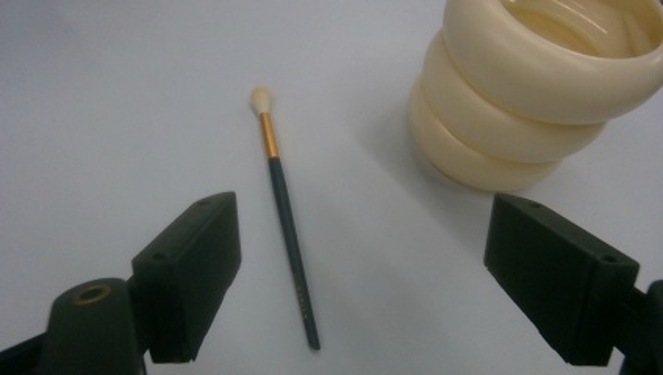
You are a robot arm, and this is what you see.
I'd like the distance from the camera to the point at (640,185). Around 232 mm
Which of these two is further from the camera: the point at (571,116), the point at (63,30)? The point at (63,30)
Distance between the point at (571,116) and the point at (355,324) please Around 138 mm
Please compute the straight-line distance between the point at (274,341) and the point at (405,25). Around 260 mm
